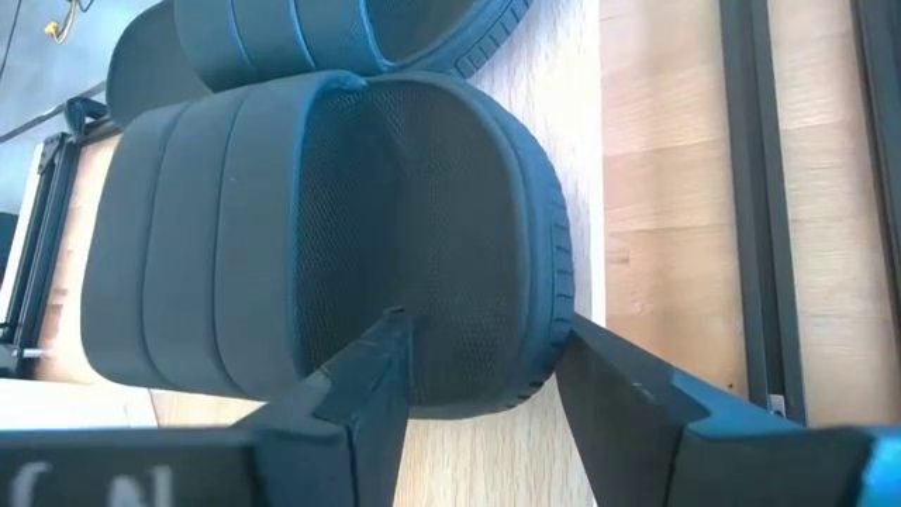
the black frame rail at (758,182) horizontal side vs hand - Right.
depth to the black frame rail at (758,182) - 0.225 m.
